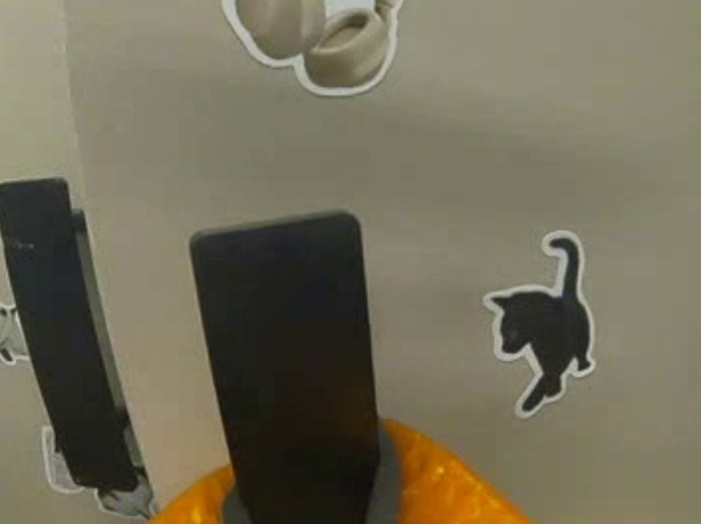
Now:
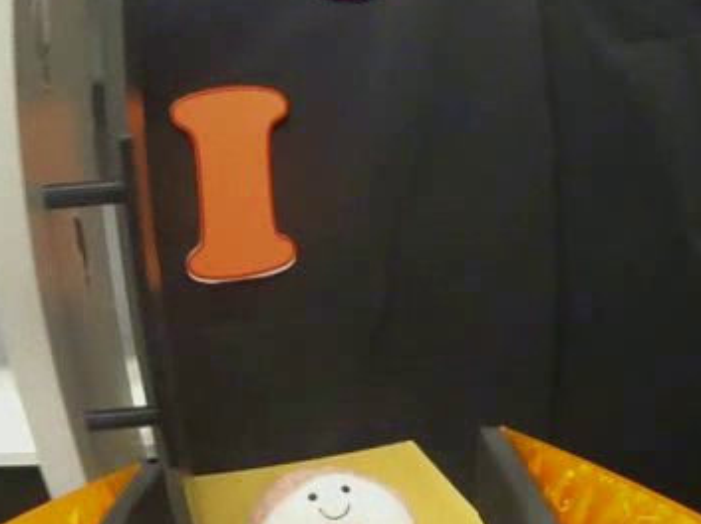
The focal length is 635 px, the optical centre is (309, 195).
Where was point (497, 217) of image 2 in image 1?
out of view
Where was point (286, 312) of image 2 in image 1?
hidden
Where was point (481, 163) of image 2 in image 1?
out of view
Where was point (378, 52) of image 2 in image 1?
out of view
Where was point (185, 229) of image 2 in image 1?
hidden
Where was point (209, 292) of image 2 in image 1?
hidden
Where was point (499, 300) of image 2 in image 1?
out of view
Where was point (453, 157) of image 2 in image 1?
out of view
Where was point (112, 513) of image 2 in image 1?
on the gripper
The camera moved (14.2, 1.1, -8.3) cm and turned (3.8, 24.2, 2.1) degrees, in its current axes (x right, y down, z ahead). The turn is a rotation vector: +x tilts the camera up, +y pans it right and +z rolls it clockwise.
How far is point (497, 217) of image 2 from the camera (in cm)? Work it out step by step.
Same point in image 1: out of view, so can't triangulate
Depth ≈ 71.7 cm
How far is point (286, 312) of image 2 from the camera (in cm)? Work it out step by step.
Same point in image 1: hidden, so can't triangulate
Depth ≈ 62.7 cm
